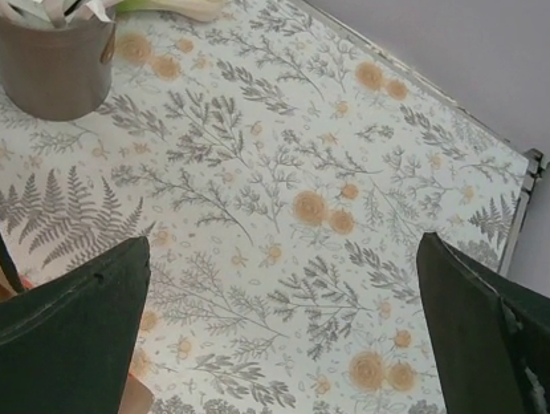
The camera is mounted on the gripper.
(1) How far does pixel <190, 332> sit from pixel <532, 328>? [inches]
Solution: 17.7 inches.
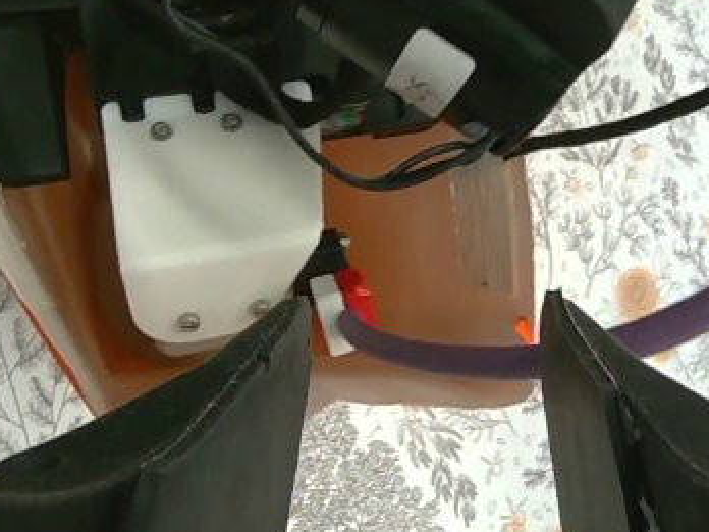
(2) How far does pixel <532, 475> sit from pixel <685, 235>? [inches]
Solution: 8.6 inches.
